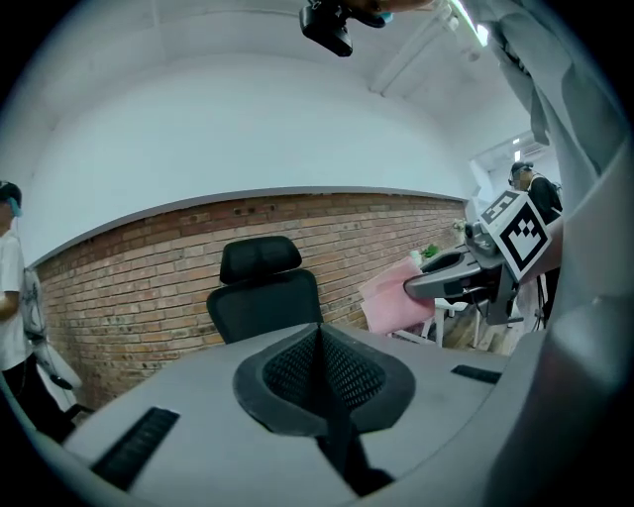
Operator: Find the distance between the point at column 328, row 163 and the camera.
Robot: Around 94.1cm.
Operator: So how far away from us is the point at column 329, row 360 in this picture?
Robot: The depth is 8.7cm.
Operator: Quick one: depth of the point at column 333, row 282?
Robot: Roughly 99.8cm from the viewpoint.
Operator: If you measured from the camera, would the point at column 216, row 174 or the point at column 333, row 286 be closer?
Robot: Looks like the point at column 216, row 174.
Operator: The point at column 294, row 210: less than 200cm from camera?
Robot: Yes
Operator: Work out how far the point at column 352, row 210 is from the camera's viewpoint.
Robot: 113.0cm from the camera.
